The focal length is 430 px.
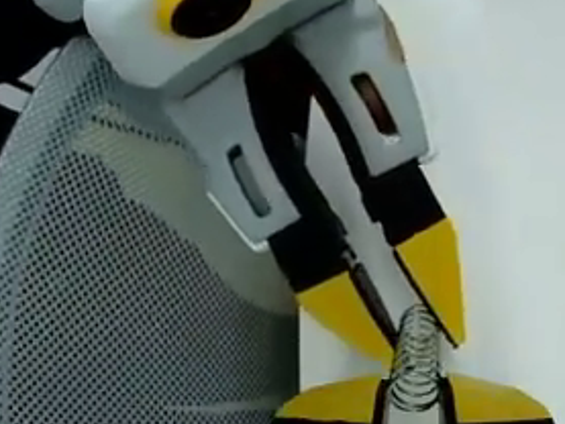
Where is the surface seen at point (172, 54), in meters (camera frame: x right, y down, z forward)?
(-0.032, -0.042, 0.112)

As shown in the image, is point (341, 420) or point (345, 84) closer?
point (341, 420)

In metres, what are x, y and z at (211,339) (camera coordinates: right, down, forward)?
(-0.046, 0.076, 0.252)

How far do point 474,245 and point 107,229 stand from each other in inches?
8.18

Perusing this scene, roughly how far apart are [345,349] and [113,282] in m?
0.138

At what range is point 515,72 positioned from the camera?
10.59 inches

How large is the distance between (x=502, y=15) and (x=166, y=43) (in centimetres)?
30.3

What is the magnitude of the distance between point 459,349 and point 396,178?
0.437ft

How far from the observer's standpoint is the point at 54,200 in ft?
0.638

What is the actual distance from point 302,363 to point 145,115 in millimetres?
171

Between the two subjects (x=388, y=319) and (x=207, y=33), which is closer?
(x=207, y=33)

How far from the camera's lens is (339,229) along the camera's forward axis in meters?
0.159

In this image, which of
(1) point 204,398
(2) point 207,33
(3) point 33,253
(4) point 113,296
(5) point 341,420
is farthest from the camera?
(1) point 204,398

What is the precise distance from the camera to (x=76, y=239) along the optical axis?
0.664 feet

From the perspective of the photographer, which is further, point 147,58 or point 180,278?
point 180,278

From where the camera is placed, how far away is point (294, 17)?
0.404ft

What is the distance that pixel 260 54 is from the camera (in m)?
0.143

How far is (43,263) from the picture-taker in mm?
189

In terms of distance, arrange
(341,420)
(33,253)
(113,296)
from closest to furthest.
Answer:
(341,420)
(33,253)
(113,296)

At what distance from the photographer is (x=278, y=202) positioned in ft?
0.486

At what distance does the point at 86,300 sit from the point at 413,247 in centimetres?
16.1

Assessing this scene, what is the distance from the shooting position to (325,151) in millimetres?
306

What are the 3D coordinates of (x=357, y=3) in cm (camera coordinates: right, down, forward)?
(2.2, -6.8, 12.8)
